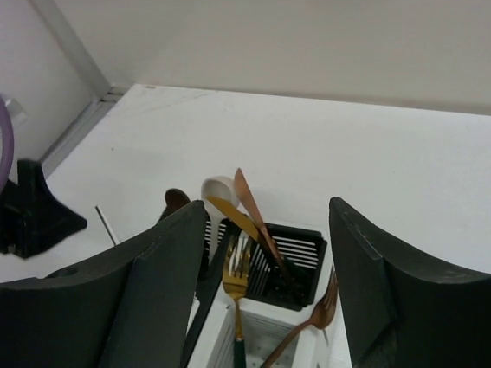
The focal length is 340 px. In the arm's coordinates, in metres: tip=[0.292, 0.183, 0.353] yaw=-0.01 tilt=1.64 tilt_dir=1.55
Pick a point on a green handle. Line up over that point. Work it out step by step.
Green handle: at (239, 342)
Going straight down, the gripper lands at: (313, 346)
Offset right in the picture ≈ -0.074 m
Offset up in the picture ≈ 0.017 m
Picture right, in the arm's axes = (cos(yaw), sin(yaw)) = (cos(-0.01), sin(-0.01)) = (1.000, -0.010)
Picture up, in the arm's axes = (-sin(yaw), cos(yaw)) = (0.010, 1.000)
Move = offset right * picture right + offset up * picture up = -0.074 * (1.000, -0.010) + 0.017 * (0.010, 1.000) = (-0.074, 0.018) m
Target = tip + move = (0.292, 0.183) + (-0.074, 0.018) = (0.218, 0.201) m
Distance to move = sqrt((-0.074)^2 + 0.018^2) = 0.076 m
Lined up before moving (within 0.02 m)? 0.076 >= 0.02, so no
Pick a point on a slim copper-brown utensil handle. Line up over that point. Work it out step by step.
Slim copper-brown utensil handle: at (275, 354)
Going straight down, the gripper lands at: (313, 346)
Offset right in the picture ≈ -0.036 m
Offset up in the picture ≈ 0.002 m
Picture right, in the arm's axes = (cos(yaw), sin(yaw)) = (cos(-0.01), sin(-0.01)) = (1.000, -0.010)
Picture up, in the arm's axes = (-sin(yaw), cos(yaw)) = (0.010, 1.000)
Move = offset right * picture right + offset up * picture up = -0.036 * (1.000, -0.010) + 0.002 * (0.010, 1.000) = (-0.036, 0.002) m
Target = tip + move = (0.292, 0.183) + (-0.036, 0.002) = (0.256, 0.185) m
Distance to move = sqrt((-0.036)^2 + 0.002^2) = 0.036 m
Lined up before moving (within 0.02 m)? 0.036 >= 0.02, so no
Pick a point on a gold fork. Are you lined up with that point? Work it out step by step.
Gold fork: at (237, 259)
Going straight down, the gripper lands at: (313, 346)
Offset right in the picture ≈ -0.069 m
Offset up in the picture ≈ 0.081 m
Picture right, in the arm's axes = (cos(yaw), sin(yaw)) = (cos(-0.01), sin(-0.01)) = (1.000, -0.010)
Picture up, in the arm's axes = (-sin(yaw), cos(yaw)) = (0.010, 1.000)
Move = offset right * picture right + offset up * picture up = -0.069 * (1.000, -0.010) + 0.081 * (0.010, 1.000) = (-0.068, 0.082) m
Target = tip + move = (0.292, 0.183) + (-0.068, 0.082) = (0.224, 0.265) m
Distance to move = sqrt((-0.068)^2 + 0.082^2) = 0.107 m
Lined up (within 0.02 m)? 0.107 >= 0.02, so no
